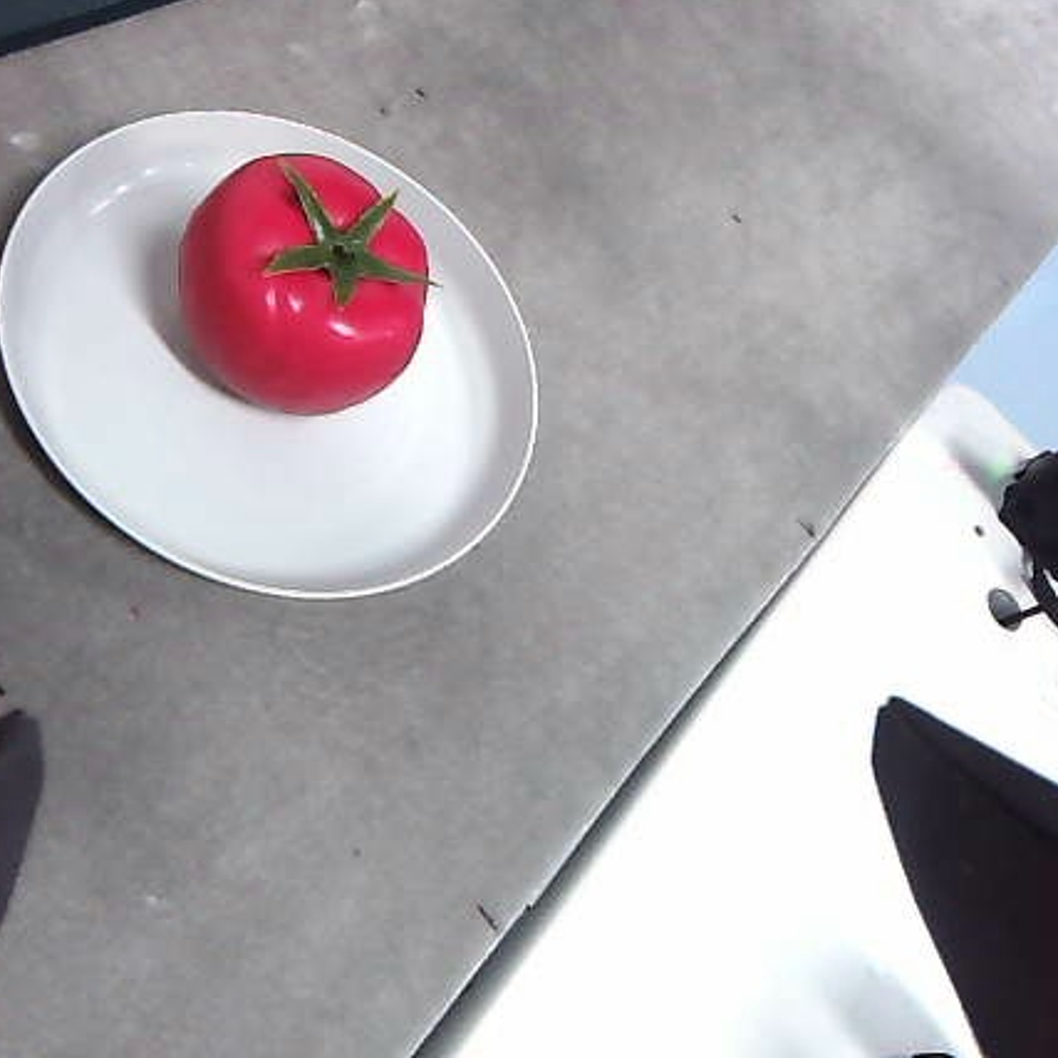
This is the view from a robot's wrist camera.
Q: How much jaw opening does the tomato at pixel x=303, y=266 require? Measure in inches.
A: 3.1
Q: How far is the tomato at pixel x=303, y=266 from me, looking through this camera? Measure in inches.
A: 13.5
